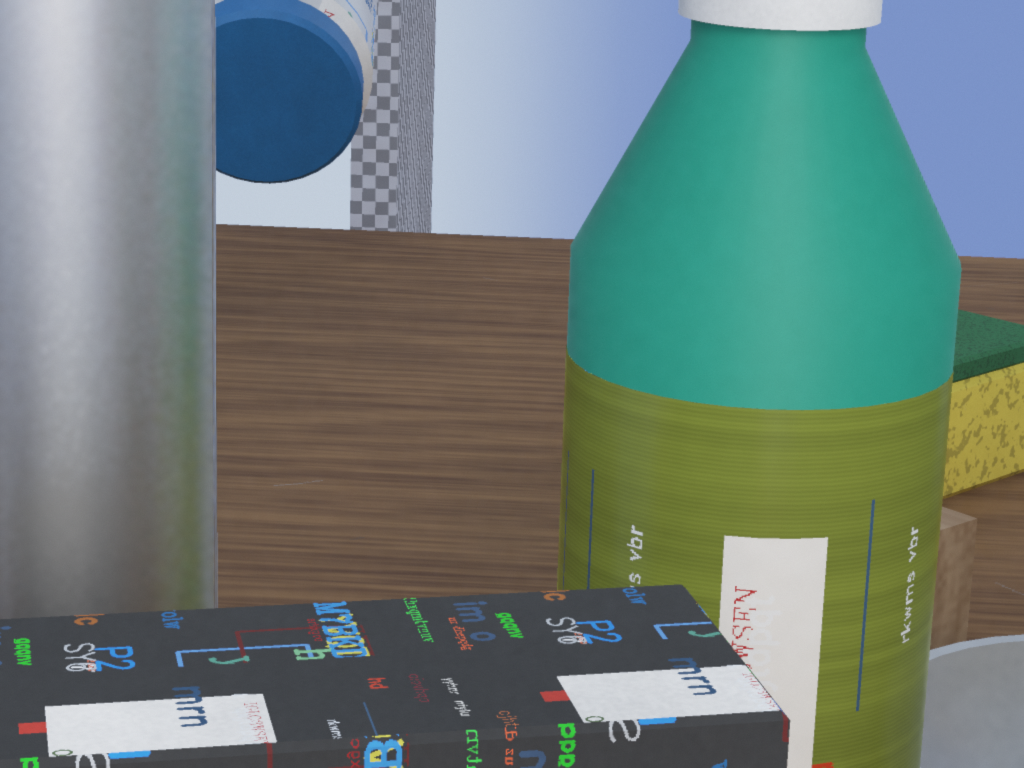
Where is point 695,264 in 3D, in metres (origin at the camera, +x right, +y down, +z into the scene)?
(0.026, -0.017, 0.341)

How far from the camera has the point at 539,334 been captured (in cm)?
75.1

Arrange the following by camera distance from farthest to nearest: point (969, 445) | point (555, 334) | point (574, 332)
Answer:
1. point (555, 334)
2. point (969, 445)
3. point (574, 332)

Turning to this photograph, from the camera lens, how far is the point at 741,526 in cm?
34.7

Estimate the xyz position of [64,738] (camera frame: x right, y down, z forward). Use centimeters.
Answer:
(-4.3, 3.4, 22.9)

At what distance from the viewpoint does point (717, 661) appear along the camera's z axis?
25.3 centimetres

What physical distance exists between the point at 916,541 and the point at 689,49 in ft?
0.265

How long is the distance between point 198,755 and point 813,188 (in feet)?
0.488

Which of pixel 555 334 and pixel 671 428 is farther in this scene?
pixel 555 334

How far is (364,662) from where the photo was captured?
0.819ft

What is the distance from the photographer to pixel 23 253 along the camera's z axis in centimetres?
30.5

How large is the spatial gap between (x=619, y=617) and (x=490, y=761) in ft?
0.112

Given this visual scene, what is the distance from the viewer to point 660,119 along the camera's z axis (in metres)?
0.354

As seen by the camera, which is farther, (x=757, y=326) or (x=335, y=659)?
(x=757, y=326)

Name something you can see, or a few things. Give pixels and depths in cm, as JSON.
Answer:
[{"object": "jar", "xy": [289, 84], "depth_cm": 76.9}]

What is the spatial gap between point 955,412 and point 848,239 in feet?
0.877

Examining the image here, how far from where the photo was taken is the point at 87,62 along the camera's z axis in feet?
0.984

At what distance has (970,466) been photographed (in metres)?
0.610
